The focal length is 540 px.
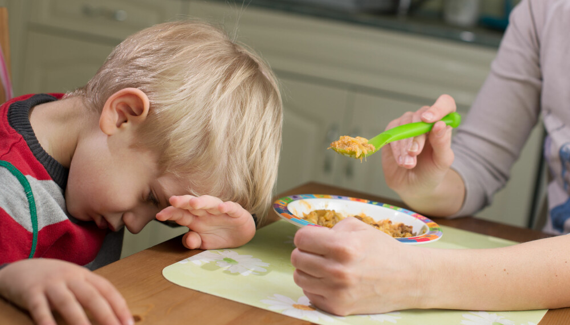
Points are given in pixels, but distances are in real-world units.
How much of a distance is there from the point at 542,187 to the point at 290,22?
1106mm

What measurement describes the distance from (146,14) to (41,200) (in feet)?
5.38

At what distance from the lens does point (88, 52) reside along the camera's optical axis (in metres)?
2.26

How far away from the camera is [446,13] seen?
7.93 feet

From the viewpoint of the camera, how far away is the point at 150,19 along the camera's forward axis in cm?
221

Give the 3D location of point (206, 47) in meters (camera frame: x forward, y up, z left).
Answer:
(0.78, 0.17, 0.11)

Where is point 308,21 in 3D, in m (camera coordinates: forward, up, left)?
(2.04, 0.53, -0.09)

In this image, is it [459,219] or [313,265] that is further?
[459,219]

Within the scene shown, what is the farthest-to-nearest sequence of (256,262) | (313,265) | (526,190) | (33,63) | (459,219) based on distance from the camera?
(33,63), (526,190), (459,219), (256,262), (313,265)

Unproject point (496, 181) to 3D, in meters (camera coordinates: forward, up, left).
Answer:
(1.13, -0.04, -0.44)

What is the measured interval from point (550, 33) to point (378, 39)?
95cm

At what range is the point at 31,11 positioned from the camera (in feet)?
7.63

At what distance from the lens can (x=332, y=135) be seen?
207 centimetres

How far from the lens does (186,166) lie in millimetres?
744

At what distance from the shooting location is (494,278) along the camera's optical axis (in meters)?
0.61

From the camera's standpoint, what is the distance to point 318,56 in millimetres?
2041

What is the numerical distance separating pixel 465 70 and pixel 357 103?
0.40m

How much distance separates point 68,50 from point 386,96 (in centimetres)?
134

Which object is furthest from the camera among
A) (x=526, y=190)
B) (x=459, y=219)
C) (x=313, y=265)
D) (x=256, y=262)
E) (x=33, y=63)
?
(x=33, y=63)

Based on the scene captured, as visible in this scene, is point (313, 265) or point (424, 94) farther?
point (424, 94)

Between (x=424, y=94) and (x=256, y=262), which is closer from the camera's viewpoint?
(x=256, y=262)

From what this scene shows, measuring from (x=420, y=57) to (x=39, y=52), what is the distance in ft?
5.26

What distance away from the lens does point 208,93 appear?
74cm
